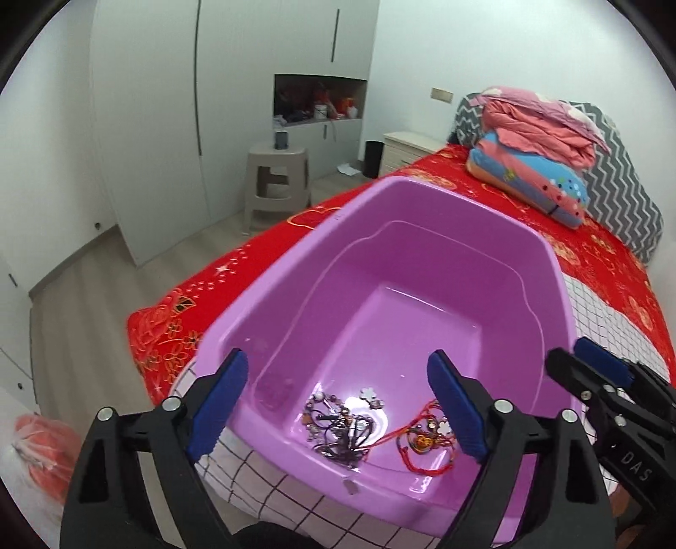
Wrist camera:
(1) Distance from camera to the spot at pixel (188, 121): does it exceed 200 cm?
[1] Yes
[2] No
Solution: 2
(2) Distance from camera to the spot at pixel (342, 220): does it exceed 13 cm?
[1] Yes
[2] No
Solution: 1
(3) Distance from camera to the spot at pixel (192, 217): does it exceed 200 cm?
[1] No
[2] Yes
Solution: 1
